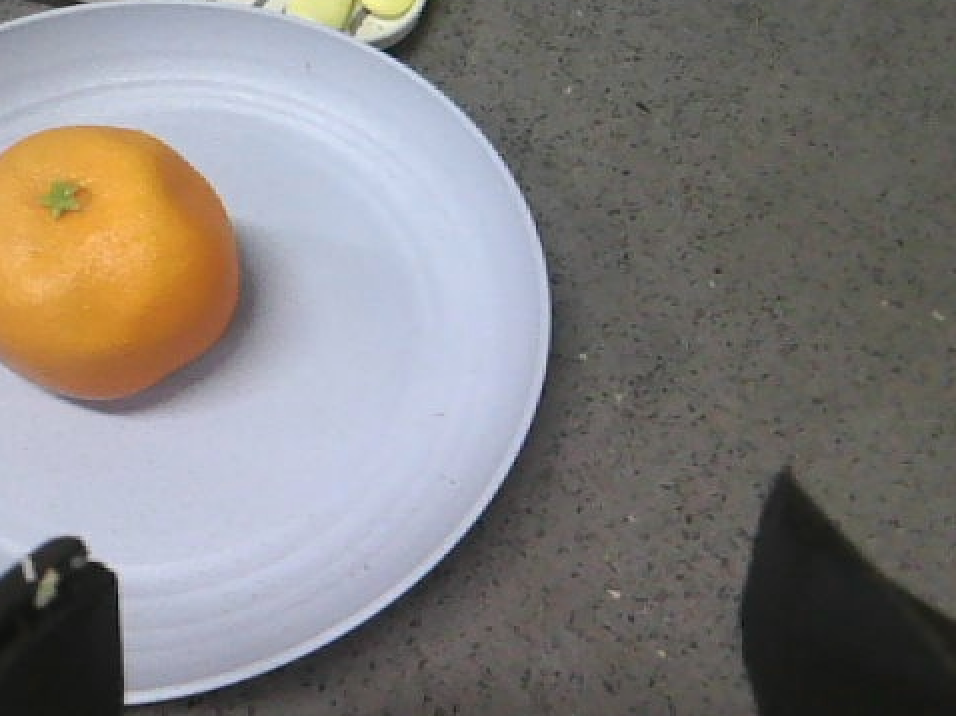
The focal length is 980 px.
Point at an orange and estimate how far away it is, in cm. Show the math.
Position in the image: (95, 255)
Edges: (15, 144), (168, 373)
Size in the image = sqrt((168 - 15)^2 + (373 - 144)^2) = 275 px
Real size: about 7.2 cm
Depth = focal length * real size / size in the image = 980 * 7.2 / 275 = 25.7 cm
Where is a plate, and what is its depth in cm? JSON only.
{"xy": [263, 499], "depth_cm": 27.6}
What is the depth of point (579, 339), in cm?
31.0
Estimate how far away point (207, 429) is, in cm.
28.6
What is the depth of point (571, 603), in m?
0.266
